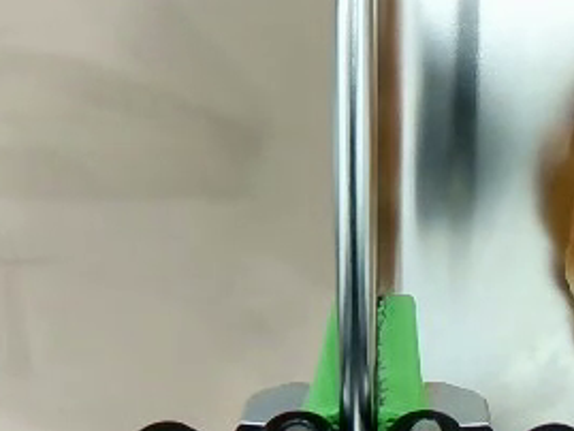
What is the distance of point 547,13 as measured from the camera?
0.518 feet

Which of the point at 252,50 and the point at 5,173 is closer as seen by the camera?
the point at 252,50

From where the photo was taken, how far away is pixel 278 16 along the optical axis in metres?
0.32

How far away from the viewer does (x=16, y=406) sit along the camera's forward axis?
411 mm

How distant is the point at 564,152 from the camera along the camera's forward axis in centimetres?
17.2

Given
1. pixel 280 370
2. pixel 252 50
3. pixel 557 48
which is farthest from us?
pixel 280 370

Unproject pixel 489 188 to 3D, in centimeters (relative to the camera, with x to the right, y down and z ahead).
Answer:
(4.7, -0.6, 17.6)

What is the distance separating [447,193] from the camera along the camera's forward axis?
0.18 m

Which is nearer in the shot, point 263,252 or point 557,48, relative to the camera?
point 557,48

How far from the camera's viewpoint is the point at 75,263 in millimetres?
374

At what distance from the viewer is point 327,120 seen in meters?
0.34

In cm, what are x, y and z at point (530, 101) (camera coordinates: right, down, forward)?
(5.5, -2.5, 16.7)

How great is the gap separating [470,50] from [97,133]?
22.6cm

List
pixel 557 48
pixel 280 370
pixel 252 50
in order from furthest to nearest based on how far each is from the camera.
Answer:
pixel 280 370 → pixel 252 50 → pixel 557 48

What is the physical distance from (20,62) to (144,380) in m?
0.17

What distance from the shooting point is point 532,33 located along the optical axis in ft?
0.53

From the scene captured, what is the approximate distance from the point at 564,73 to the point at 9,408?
1.183ft

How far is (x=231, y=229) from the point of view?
0.36 metres

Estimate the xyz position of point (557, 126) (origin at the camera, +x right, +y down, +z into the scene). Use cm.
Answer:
(6.2, -2.0, 16.9)

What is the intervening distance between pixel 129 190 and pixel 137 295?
0.179 ft

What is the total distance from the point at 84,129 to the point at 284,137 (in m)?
0.09

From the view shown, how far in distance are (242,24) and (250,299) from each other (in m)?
0.13
